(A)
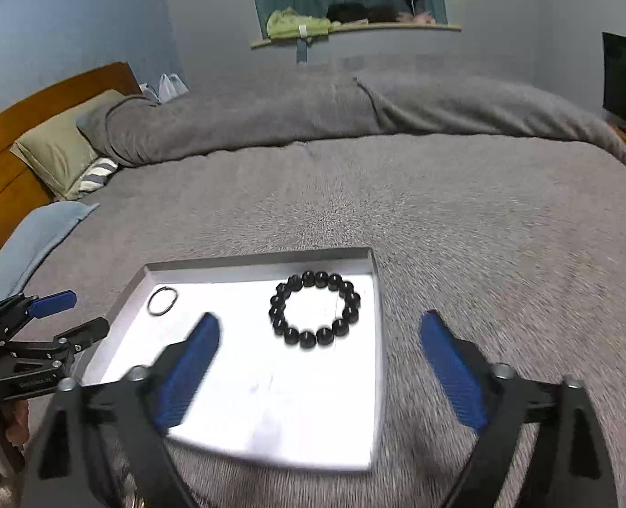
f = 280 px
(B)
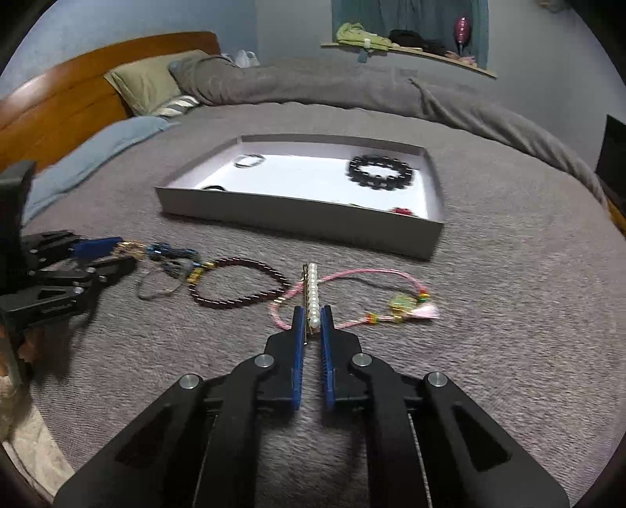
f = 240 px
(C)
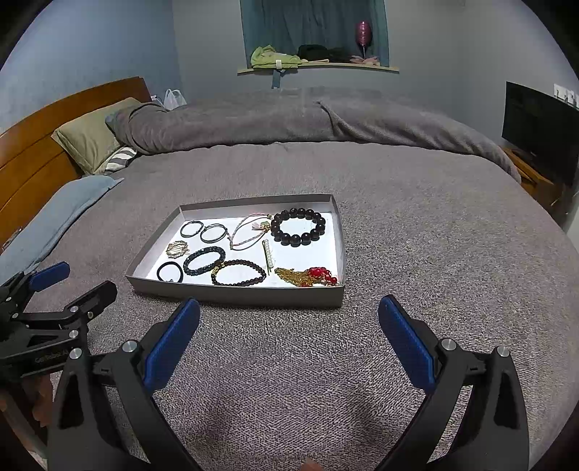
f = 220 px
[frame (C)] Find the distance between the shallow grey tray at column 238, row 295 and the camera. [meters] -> about 0.231 metres
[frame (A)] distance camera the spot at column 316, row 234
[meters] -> about 0.348 metres
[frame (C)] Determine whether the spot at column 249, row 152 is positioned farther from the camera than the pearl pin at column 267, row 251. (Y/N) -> Y
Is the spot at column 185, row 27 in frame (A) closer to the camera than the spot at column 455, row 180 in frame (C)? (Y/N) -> N
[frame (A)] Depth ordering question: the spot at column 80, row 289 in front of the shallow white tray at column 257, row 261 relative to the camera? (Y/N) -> N
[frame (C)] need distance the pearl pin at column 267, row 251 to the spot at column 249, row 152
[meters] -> about 0.473 metres
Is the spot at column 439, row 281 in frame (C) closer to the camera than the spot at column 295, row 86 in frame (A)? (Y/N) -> Y
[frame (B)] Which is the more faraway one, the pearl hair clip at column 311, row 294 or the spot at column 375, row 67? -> the spot at column 375, row 67
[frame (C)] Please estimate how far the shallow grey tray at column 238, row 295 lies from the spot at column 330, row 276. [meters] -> about 0.107 metres
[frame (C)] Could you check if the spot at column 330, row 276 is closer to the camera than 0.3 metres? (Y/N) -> Y
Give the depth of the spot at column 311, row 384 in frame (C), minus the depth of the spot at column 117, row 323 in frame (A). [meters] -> -0.104 metres
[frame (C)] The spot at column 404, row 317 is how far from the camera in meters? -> about 0.085 metres
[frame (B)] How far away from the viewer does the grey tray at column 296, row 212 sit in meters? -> about 0.185 metres
